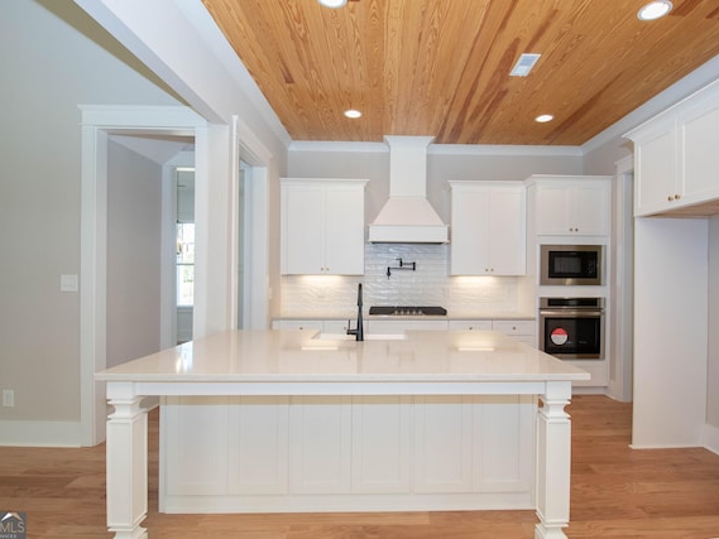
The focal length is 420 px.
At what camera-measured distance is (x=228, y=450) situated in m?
2.15

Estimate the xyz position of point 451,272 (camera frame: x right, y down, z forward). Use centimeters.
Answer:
(100, 3, 463)

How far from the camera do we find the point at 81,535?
200 centimetres

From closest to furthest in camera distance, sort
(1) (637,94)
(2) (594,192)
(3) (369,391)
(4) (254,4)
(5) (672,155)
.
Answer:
(3) (369,391) < (4) (254,4) < (5) (672,155) < (1) (637,94) < (2) (594,192)

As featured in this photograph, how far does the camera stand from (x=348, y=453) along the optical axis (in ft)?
7.17

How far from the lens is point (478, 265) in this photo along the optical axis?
4573 millimetres

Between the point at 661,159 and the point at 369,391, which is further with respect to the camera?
the point at 661,159

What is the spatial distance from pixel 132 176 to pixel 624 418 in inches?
186

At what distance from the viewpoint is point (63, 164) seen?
9.93 feet

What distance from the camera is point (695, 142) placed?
8.36 feet

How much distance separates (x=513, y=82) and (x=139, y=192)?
3222 millimetres

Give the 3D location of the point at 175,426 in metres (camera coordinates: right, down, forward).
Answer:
(-0.94, 0.79, 2.12)

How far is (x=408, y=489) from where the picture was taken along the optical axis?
2.21 m

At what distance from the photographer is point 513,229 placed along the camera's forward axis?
15.0ft

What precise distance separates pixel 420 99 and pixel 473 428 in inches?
100.0

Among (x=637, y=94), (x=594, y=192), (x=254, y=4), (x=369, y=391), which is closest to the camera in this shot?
(x=369, y=391)

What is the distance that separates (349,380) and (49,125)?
2.97 m

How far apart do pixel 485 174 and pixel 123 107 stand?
12.0 feet

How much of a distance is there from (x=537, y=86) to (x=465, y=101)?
55 centimetres

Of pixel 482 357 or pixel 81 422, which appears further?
pixel 81 422

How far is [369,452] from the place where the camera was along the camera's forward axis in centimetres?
219

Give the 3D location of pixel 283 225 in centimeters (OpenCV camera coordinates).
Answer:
(-80, -47, 447)
